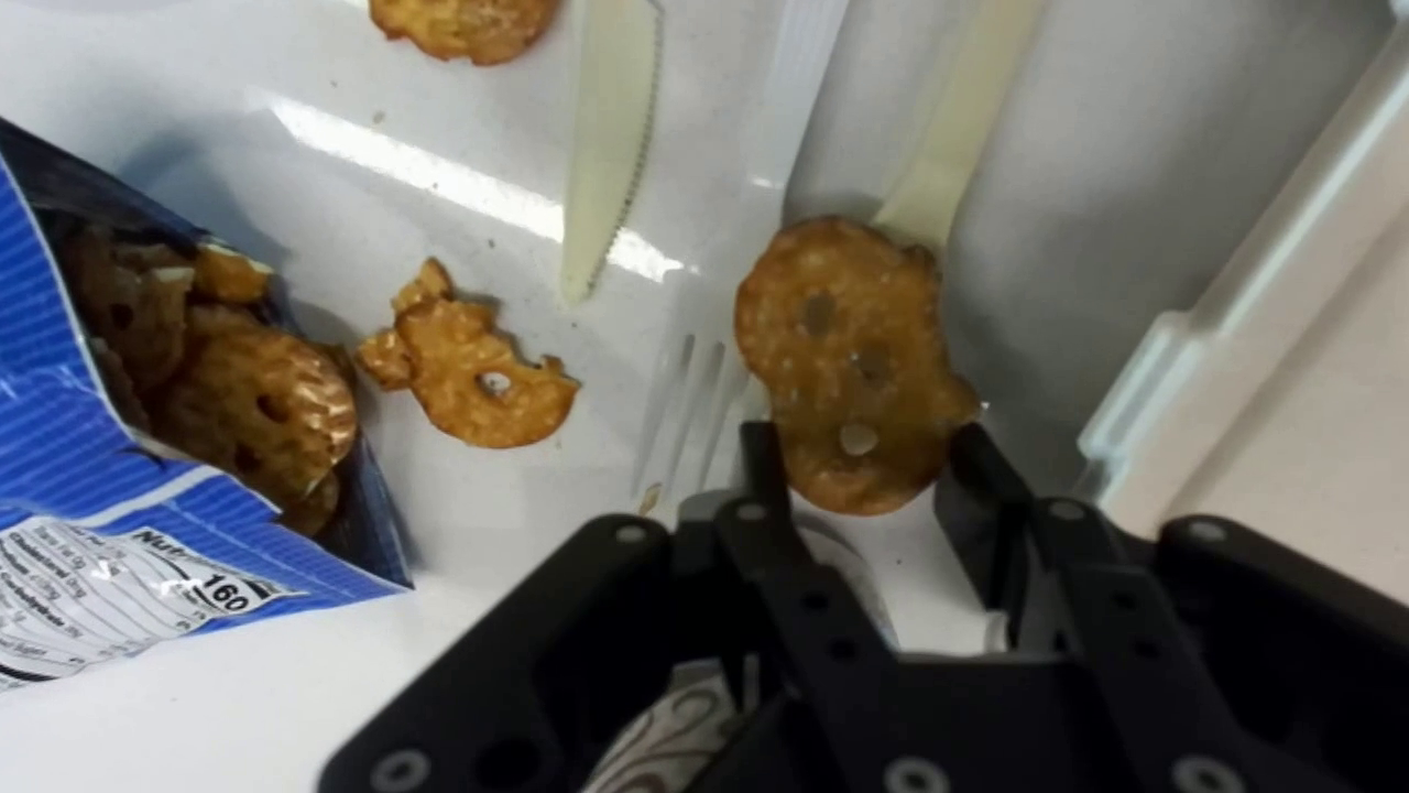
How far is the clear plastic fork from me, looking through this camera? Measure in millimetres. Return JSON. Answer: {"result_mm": 183}
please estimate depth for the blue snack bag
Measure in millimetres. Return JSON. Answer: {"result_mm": 185}
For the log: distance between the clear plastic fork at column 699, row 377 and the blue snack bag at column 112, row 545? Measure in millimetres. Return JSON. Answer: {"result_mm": 140}
